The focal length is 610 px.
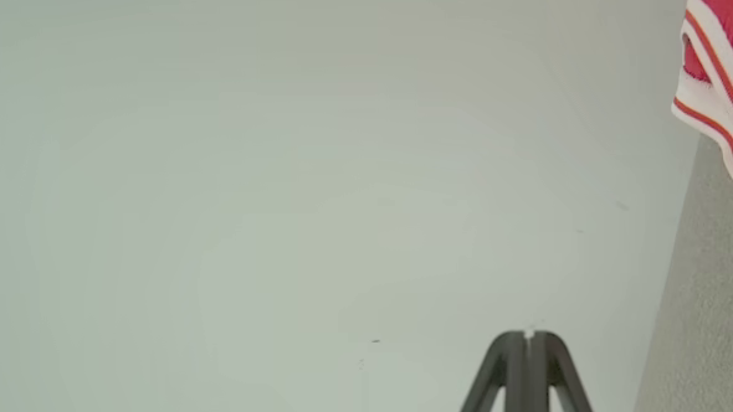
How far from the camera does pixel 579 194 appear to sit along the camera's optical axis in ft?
1.969

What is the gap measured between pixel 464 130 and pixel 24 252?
19.19 inches

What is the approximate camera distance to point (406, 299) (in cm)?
68.0

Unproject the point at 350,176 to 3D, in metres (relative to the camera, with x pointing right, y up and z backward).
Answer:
(-0.015, 0.028, -0.653)

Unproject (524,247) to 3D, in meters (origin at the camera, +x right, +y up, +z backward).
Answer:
(0.161, -0.041, -0.629)

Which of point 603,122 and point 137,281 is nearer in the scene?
point 603,122

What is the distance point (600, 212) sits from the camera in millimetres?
600

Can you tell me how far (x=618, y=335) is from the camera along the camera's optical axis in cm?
63.2

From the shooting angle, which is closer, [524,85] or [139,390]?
[524,85]

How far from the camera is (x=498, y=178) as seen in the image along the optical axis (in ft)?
2.023

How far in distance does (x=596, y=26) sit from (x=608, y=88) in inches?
2.17

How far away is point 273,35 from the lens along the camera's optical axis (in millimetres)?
631

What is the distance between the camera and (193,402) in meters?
0.770

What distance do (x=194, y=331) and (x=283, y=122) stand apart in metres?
0.265

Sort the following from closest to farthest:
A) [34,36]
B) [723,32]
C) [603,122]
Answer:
[723,32] < [603,122] < [34,36]

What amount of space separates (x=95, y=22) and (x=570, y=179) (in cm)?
46.2

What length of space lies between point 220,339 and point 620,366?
1.497ft

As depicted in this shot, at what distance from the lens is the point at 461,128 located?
61.2 centimetres

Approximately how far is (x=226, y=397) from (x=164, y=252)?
184 millimetres

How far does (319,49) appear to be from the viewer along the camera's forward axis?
62.5 centimetres

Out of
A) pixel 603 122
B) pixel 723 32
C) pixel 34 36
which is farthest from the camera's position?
pixel 34 36

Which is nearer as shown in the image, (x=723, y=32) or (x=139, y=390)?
(x=723, y=32)

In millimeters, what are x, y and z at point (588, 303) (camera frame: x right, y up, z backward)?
(235, -102, -630)
